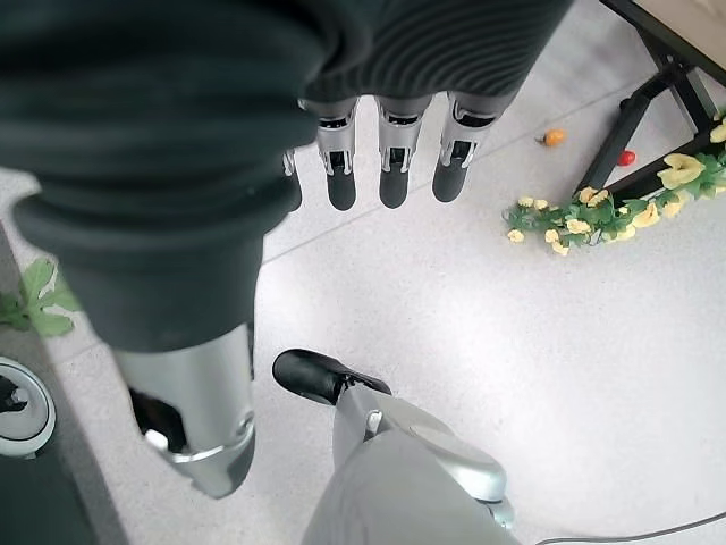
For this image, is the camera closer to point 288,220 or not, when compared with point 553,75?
yes
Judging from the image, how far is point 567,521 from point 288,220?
66.5 centimetres
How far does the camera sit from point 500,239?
66.1 centimetres
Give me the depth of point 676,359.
64.8 centimetres
